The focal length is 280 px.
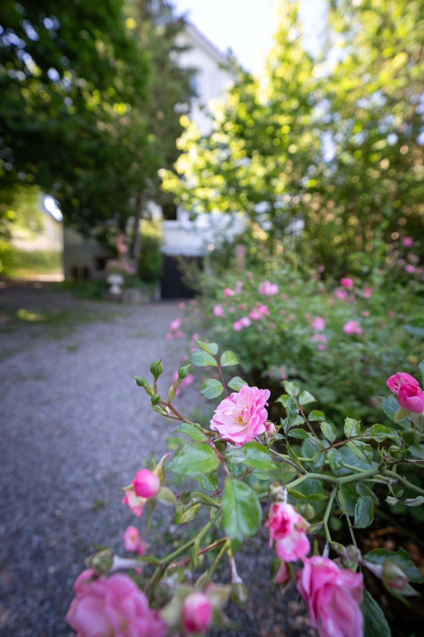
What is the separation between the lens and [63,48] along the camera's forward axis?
439cm

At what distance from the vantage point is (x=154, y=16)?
31.0 ft

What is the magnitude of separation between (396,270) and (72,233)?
1285 centimetres

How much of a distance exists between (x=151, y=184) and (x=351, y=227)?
259 inches

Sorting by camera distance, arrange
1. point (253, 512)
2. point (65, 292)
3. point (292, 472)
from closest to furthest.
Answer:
point (253, 512) → point (292, 472) → point (65, 292)

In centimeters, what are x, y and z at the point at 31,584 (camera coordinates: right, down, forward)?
(-77, 113, 121)

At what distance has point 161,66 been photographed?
369 inches

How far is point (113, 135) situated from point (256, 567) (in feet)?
27.7

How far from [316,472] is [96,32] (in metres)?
6.42

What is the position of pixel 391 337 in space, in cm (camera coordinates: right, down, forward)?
(94, 10, 150)

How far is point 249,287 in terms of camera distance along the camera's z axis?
2.68 metres

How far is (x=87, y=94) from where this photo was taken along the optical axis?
541 centimetres

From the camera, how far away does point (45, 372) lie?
11.0 feet

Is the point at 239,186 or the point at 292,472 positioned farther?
the point at 239,186

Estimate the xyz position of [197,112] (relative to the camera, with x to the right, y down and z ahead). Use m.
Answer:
(-0.54, -7.53, 10.42)

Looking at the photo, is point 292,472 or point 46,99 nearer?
point 292,472

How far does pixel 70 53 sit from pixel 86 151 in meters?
1.39

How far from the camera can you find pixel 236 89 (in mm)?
4816

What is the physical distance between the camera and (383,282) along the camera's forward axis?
3.15m

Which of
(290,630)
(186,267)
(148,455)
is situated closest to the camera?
(290,630)

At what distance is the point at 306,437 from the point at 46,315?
22.3 feet

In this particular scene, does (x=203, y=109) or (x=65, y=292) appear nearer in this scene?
(x=203, y=109)

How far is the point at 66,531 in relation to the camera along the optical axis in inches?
57.1
